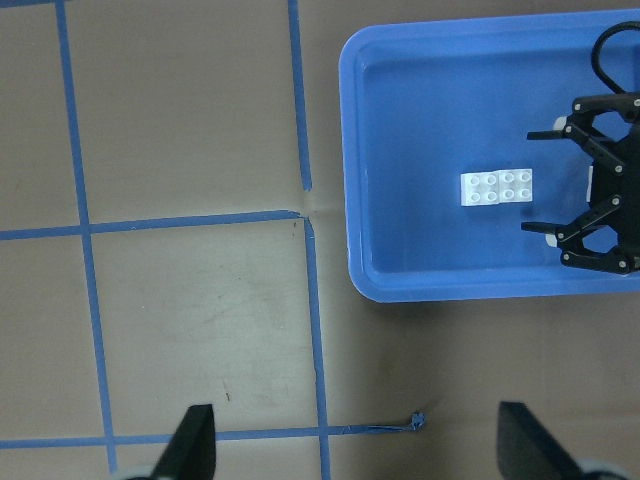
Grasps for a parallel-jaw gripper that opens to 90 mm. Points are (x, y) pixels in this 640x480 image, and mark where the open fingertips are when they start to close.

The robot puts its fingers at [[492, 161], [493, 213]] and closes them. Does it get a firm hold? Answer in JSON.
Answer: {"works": true}

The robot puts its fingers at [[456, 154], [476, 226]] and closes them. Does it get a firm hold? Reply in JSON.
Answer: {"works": true}

